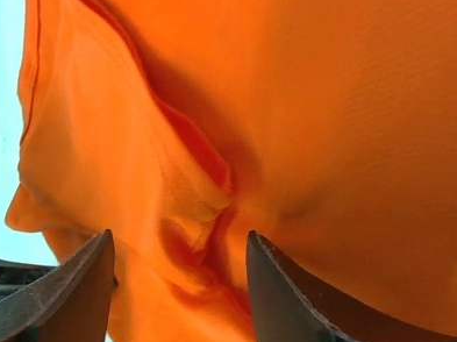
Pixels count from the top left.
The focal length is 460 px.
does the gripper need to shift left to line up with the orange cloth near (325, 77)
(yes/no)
No
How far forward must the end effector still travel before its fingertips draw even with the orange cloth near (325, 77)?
21mm
